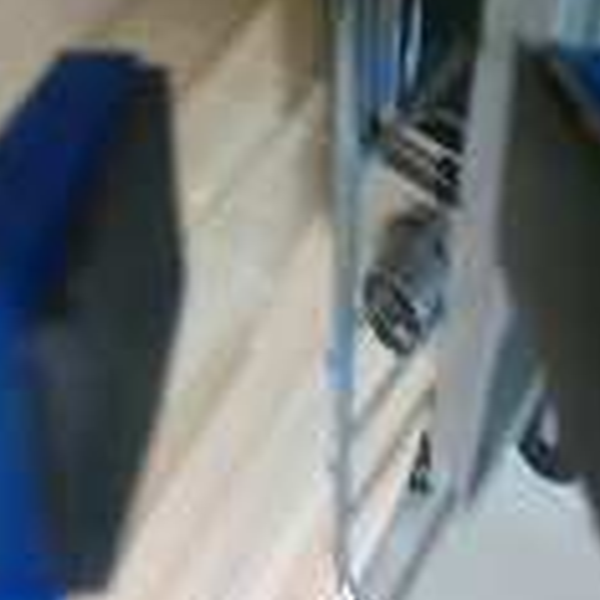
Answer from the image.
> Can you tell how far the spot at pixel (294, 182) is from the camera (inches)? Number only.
10.3
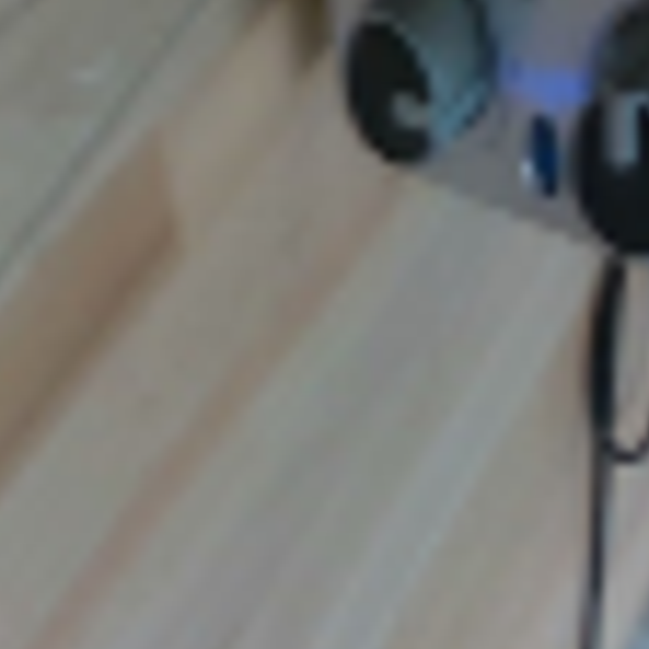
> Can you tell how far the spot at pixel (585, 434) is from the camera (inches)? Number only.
25.9
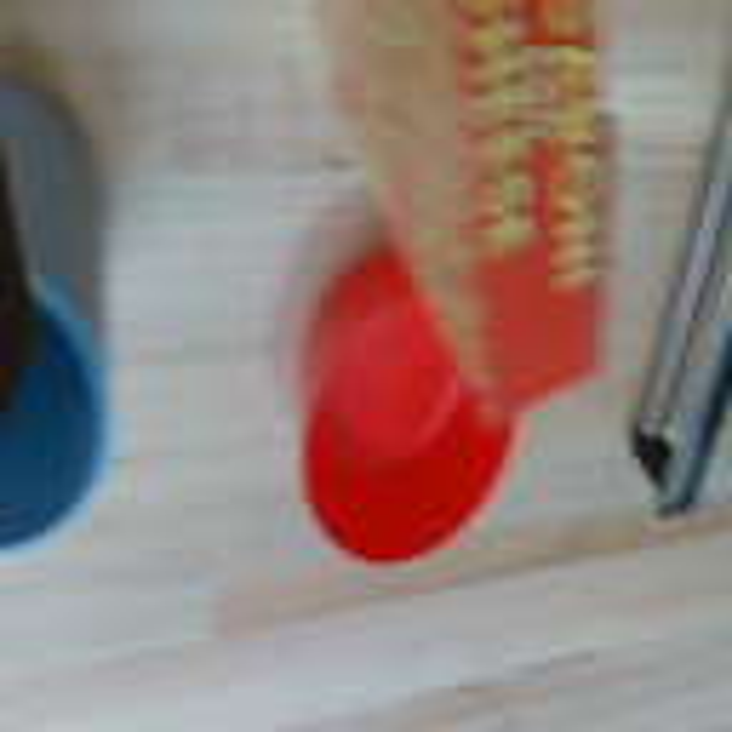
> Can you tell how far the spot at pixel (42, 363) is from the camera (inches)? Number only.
11.5
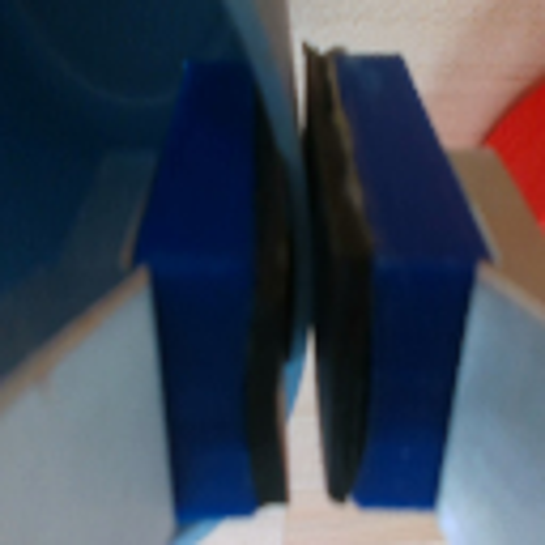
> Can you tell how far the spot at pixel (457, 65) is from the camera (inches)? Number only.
6.2
